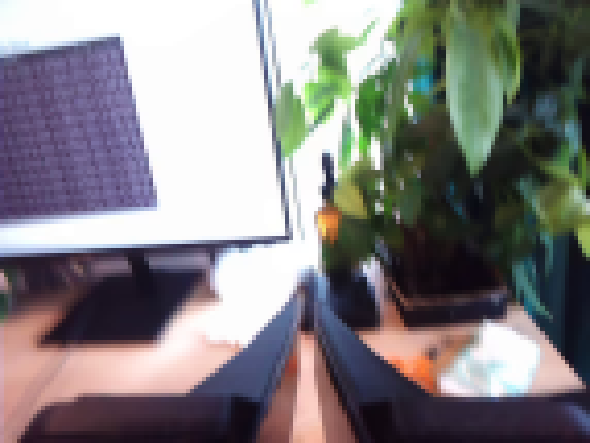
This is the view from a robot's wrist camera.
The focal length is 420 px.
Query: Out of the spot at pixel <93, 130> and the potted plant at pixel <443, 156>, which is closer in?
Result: The potted plant at pixel <443, 156> is closer.
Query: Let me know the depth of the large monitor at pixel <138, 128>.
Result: 47.4 cm or so.
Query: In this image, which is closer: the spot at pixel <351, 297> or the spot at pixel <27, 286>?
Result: The spot at pixel <351, 297>.
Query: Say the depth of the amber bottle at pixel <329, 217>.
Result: Its depth is about 56.6 cm.
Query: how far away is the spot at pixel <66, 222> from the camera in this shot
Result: 53.0 cm from the camera.
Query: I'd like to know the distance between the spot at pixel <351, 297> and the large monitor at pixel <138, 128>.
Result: The distance is about 32.3 cm.
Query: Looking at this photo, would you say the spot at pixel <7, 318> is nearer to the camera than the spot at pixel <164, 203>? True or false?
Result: False
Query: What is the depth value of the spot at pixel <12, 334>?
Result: I'd estimate 60.6 cm.
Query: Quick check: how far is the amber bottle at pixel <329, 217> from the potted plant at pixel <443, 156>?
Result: It's about 20.1 cm.
